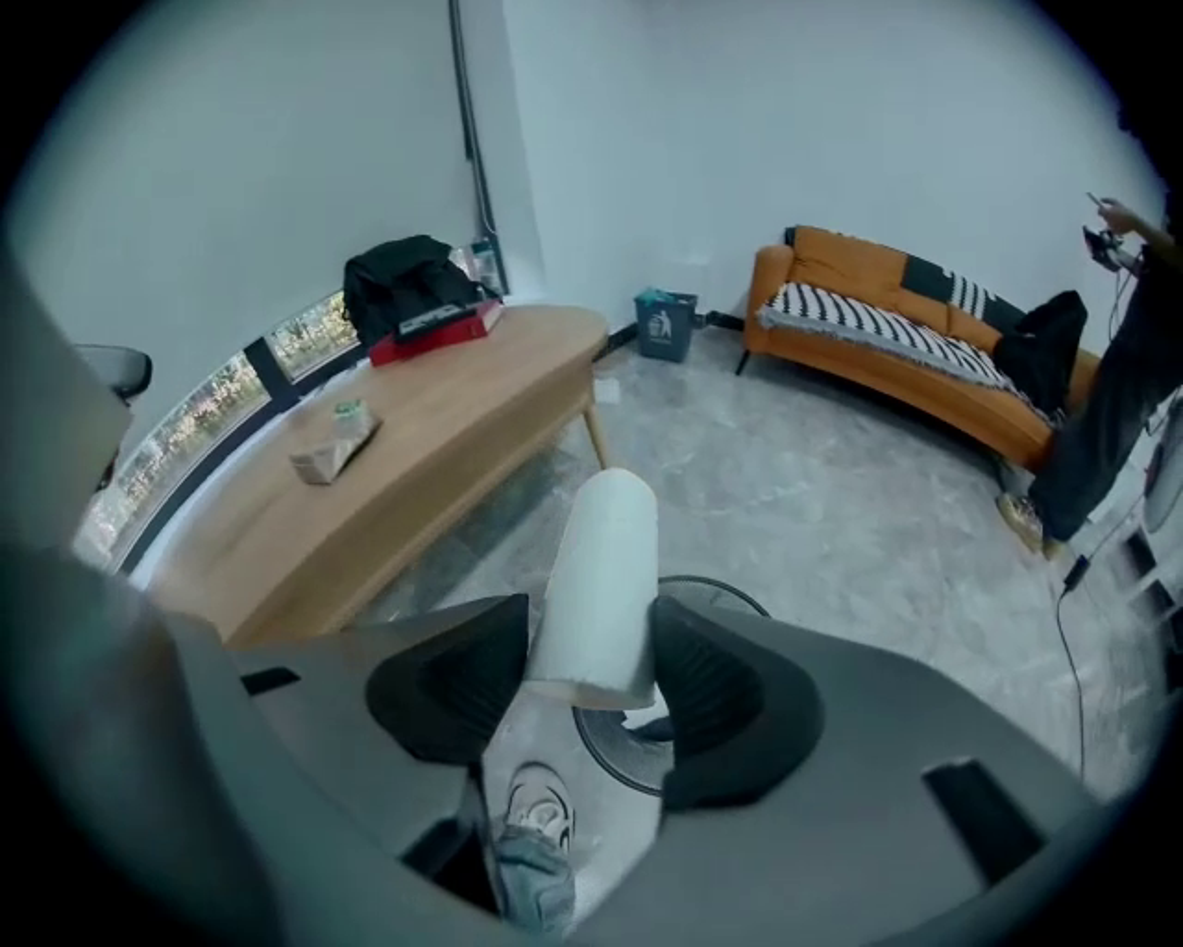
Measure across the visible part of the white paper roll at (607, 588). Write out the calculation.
Physical span ≈ 4.0 cm
Edge pixels: (547, 586), (654, 590)
Apparent span = √((654 - 547)² + (590 - 586)²) = 107 px
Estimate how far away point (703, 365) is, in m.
1.21
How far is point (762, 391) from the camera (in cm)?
102.0
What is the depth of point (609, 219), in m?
0.94
